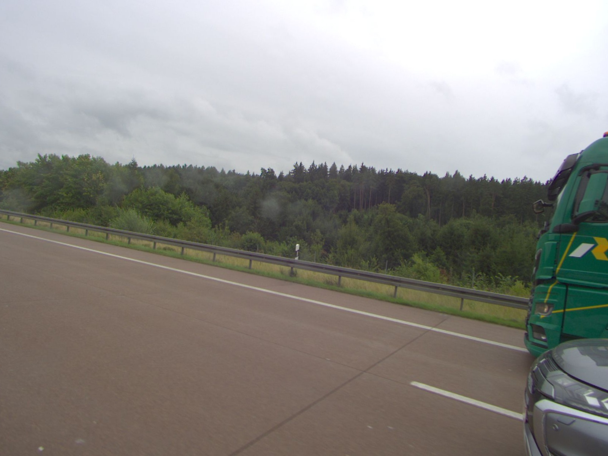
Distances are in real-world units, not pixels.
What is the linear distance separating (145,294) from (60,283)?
176cm

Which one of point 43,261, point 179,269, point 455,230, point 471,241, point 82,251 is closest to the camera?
point 43,261

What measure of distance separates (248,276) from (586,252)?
958cm

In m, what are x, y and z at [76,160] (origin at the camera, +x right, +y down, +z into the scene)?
(-48.30, -13.64, 79.33)

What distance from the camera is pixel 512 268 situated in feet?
190

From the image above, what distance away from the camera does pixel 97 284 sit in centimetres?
787

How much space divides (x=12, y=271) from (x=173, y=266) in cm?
533

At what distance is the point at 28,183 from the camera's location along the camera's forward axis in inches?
3099

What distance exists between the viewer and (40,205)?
76.5 meters

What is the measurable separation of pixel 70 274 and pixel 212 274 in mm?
4496

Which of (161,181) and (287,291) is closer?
(287,291)

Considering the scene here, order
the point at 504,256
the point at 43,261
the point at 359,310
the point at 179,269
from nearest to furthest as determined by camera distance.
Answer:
the point at 359,310 → the point at 43,261 → the point at 179,269 → the point at 504,256

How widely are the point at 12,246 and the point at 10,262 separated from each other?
14.3 feet

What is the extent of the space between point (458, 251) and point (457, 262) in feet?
8.24

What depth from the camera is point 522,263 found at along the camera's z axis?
5865 centimetres

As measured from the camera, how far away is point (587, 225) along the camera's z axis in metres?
5.32

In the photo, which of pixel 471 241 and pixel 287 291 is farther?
pixel 471 241

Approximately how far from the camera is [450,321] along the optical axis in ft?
30.7

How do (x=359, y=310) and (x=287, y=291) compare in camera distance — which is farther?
(x=287, y=291)

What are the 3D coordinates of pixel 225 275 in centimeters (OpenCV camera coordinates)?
(-263, 153, 1243)

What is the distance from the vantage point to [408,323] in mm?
8370

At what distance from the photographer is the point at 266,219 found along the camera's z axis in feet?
251

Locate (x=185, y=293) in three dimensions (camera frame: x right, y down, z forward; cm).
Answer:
(-261, 140, 819)
